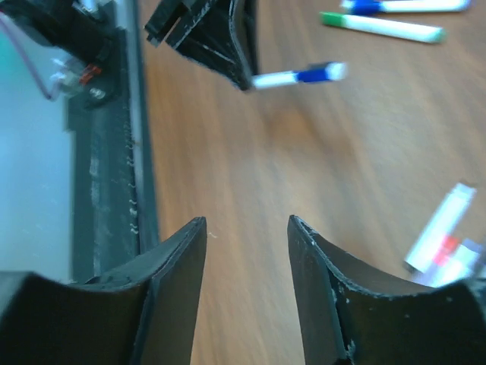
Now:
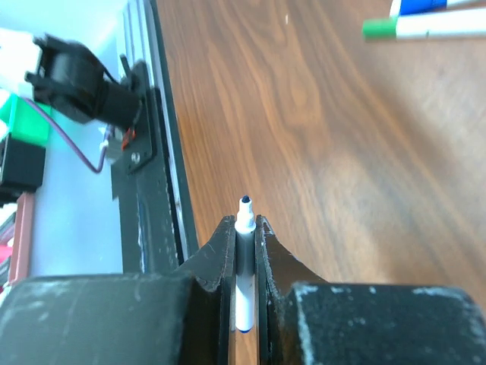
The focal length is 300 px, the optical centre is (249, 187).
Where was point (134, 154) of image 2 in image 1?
[93, 89]
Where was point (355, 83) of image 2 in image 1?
[310, 58]
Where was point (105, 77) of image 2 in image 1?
[75, 6]
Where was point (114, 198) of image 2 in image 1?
[65, 130]
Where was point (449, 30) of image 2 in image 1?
[382, 32]
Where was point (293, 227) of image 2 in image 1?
[243, 166]
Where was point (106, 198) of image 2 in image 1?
[56, 129]
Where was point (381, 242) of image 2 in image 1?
[310, 181]
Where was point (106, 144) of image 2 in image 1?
[61, 76]
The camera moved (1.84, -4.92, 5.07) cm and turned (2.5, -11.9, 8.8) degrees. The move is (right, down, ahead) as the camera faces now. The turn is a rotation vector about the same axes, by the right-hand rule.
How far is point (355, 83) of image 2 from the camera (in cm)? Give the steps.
Match in image 1: (310, 58)
Lens distortion: small
Corrected for the turn = (310, 58) rotated by (-2.5, 11.9, -8.8) degrees = (356, 53)
Shift in y = 53 − 83 = -30 px
Pixels from centre = 53 − 187 = -134 px
Depth = (focal length × move down − pixels from centre × move ahead) ÷ shift = (300 × (-4.92) − (-134) × 5.07) ÷ (-30) = (-1476 − (-679.38)) ÷ (-30) = -796.62 ÷ (-30) = 26.6 cm
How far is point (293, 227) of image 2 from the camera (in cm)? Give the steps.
Match in image 1: (243, 166)
Lens distortion: small
Corrected for the turn = (243, 166) rotated by (-2.5, 11.9, -8.8) degrees = (303, 175)
Shift in y = 175 − 227 = -52 px
Pixels from centre = 175 − 187 = -12 px
Depth = (focal length × move down − pixels from centre × move ahead) ÷ shift = (300 × (-4.92) − (-12) × 5.07) ÷ (-52) = (-1476 − (-60.84)) ÷ (-52) = -1415.16 ÷ (-52) = 27.2 cm
